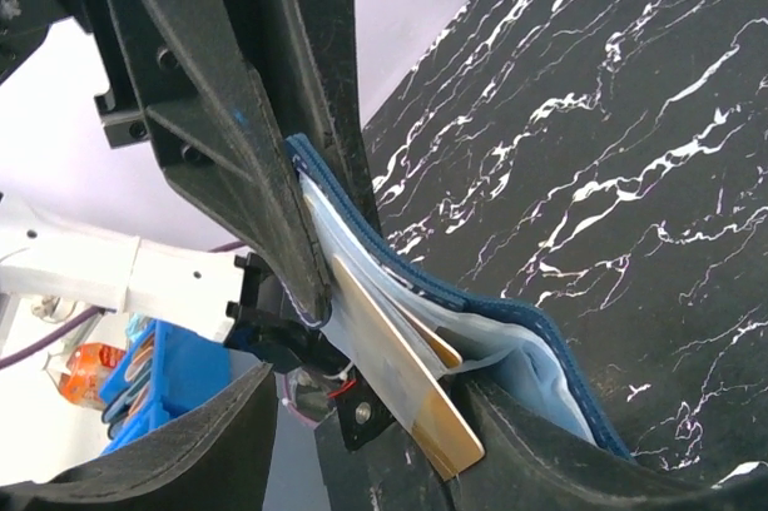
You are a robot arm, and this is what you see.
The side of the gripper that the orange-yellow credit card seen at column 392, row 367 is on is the right.
